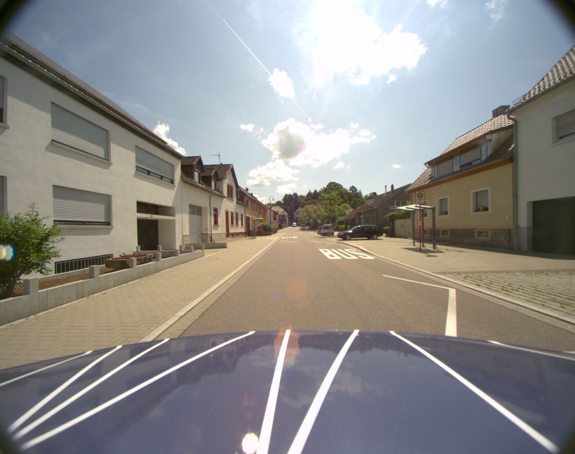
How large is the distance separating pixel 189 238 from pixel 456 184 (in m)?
19.9

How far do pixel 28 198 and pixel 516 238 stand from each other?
20.6m

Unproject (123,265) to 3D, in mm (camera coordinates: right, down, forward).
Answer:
(-5469, 1184, 6664)

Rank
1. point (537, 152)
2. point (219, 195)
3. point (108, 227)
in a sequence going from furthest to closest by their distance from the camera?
point (219, 195) > point (537, 152) > point (108, 227)

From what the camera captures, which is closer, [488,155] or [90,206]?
[90,206]

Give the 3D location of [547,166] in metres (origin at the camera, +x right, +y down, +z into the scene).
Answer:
(11.91, -2.89, 9.31)

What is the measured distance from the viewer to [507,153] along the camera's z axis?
10693mm

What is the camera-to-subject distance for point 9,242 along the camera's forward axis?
4009 millimetres

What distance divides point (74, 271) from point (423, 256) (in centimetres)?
1402

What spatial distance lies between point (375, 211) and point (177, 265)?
115ft

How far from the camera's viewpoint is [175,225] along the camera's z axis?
45.0 ft

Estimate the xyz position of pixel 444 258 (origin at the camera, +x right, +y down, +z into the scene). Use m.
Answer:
(6.11, 1.16, 7.92)

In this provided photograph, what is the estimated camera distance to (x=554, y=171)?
9.05 m

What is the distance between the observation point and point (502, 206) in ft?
37.0

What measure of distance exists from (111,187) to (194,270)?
5.68 metres

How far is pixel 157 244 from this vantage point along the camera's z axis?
13.5 meters

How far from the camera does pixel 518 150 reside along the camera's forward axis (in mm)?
10426

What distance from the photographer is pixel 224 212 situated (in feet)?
74.6

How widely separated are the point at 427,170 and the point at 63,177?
24.1 meters

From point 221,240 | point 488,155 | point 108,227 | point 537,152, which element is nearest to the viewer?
point 108,227

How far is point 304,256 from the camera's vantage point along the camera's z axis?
384 inches

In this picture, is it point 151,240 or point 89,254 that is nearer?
point 89,254

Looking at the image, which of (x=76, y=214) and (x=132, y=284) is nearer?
(x=132, y=284)
